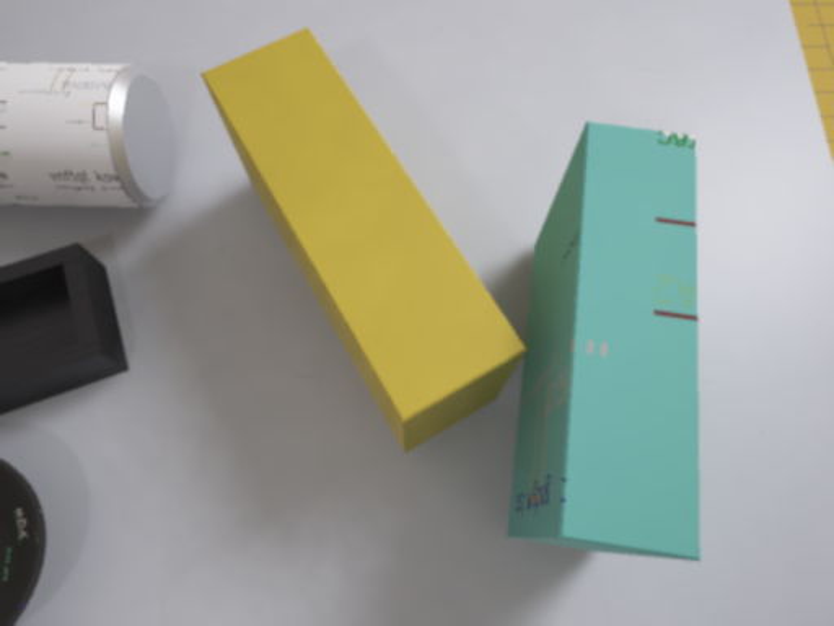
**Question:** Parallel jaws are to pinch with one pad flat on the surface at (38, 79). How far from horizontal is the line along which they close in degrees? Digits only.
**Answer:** 78

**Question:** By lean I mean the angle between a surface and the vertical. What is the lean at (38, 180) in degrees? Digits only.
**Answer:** 18

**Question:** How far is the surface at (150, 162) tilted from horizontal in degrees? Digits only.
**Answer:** 90

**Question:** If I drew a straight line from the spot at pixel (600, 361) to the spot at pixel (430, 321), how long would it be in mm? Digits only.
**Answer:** 58

